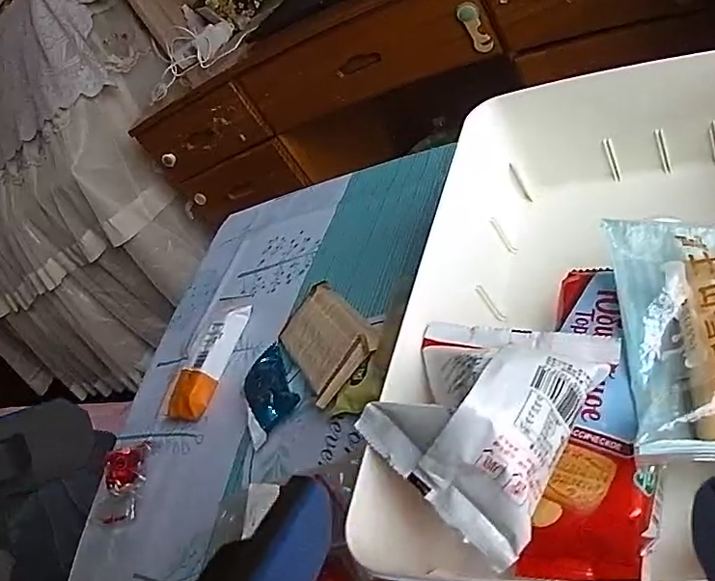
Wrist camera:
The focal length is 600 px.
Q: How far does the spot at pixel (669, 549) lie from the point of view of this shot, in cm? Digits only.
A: 21.3
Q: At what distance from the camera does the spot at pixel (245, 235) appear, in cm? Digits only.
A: 66.5
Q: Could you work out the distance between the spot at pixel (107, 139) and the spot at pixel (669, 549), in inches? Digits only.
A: 56.1
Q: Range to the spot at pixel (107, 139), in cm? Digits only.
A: 132.1
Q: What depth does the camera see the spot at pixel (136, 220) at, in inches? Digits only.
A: 54.4
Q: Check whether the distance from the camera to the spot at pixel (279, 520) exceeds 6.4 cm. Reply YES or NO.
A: YES
